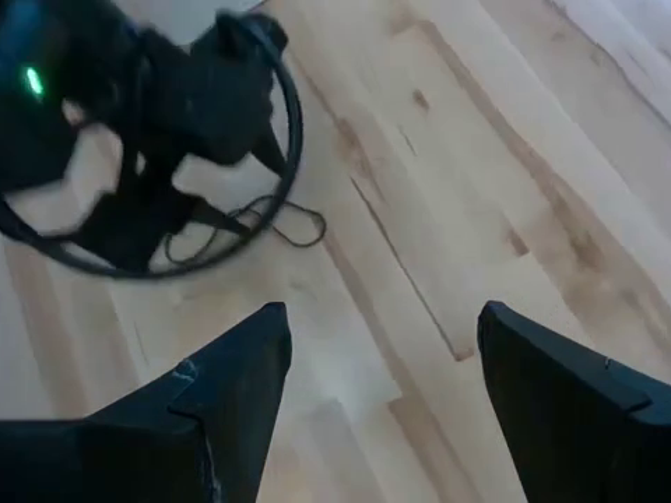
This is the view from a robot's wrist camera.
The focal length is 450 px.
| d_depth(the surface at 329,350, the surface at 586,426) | 27.1 centimetres. |
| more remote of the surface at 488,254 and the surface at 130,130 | The surface at 488,254. |
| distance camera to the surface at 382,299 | 34.0 centimetres. |
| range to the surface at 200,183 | 39.4 centimetres. |
